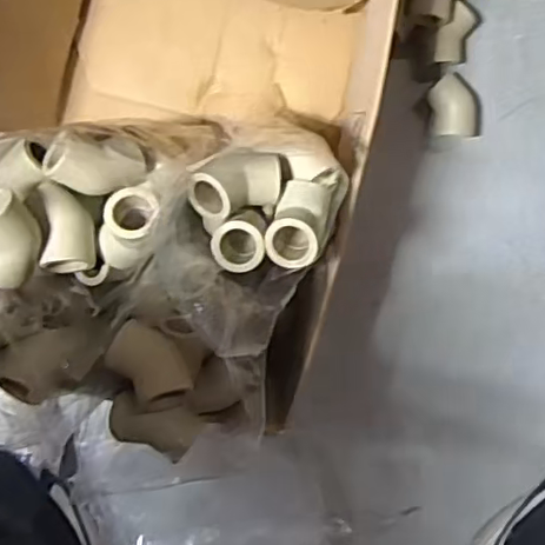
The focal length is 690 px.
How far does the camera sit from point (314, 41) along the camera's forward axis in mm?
515

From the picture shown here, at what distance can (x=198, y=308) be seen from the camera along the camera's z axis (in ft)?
1.24

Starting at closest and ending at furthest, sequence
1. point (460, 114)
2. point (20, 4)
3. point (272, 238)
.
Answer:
point (272, 238) → point (20, 4) → point (460, 114)

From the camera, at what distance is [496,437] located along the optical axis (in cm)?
54.8

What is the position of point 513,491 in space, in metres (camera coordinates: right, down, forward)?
(0.194, 0.176, 0.548)

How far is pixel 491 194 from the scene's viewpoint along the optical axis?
0.53 meters

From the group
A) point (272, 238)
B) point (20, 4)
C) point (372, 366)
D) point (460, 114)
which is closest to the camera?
point (272, 238)

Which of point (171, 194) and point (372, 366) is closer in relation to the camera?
point (171, 194)

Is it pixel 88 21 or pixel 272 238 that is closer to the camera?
pixel 272 238

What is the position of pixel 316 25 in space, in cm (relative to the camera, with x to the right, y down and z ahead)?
(3.3, -18.7, 51.2)

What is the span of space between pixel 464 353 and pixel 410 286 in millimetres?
70

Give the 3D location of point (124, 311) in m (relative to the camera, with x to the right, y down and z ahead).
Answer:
(-0.081, 0.021, 0.395)

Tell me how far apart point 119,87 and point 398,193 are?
0.744 feet

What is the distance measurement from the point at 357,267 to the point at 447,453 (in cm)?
16.9

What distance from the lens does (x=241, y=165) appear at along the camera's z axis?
361 millimetres

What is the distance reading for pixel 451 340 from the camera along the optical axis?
0.55 meters

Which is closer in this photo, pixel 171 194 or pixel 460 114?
pixel 171 194

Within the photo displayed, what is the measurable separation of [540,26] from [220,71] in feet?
0.81

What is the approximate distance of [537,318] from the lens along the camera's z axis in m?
0.54

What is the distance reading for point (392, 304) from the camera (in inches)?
21.38

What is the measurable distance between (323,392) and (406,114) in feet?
0.73

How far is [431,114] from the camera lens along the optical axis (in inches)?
20.30

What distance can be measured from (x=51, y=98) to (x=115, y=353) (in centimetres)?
23.0
